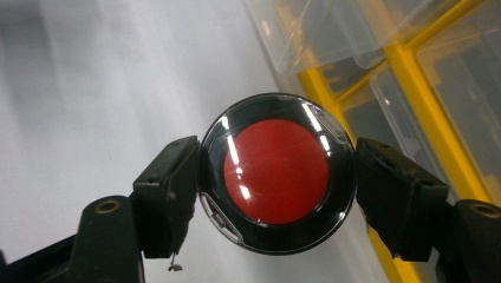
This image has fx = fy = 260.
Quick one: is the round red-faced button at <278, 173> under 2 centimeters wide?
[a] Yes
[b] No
[b]
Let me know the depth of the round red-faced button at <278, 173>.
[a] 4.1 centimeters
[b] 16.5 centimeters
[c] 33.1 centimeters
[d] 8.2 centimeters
[d]
